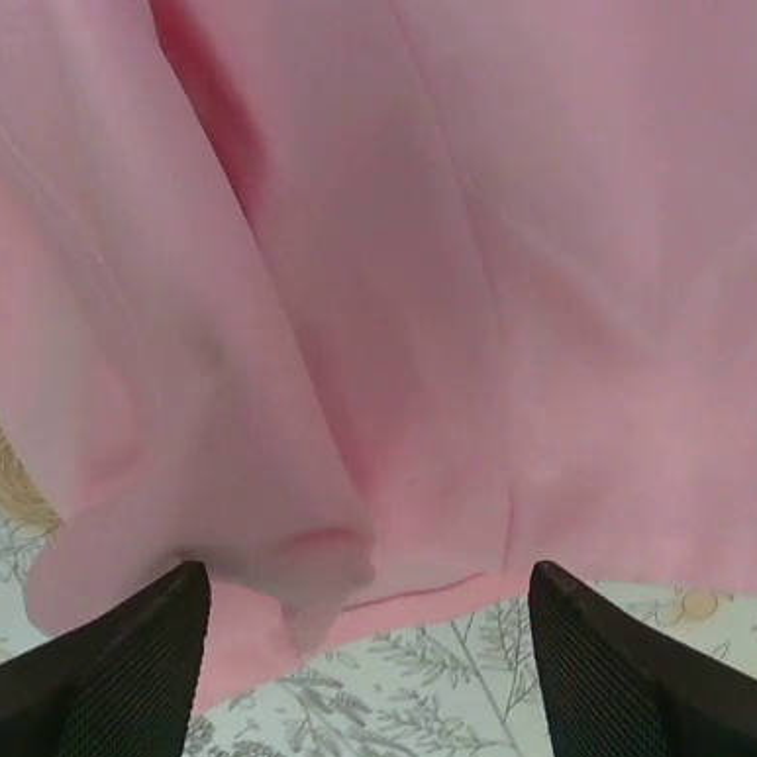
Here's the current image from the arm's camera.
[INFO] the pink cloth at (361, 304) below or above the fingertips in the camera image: above
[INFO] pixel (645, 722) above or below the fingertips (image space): below
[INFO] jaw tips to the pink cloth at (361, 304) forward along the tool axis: 7.2 centimetres
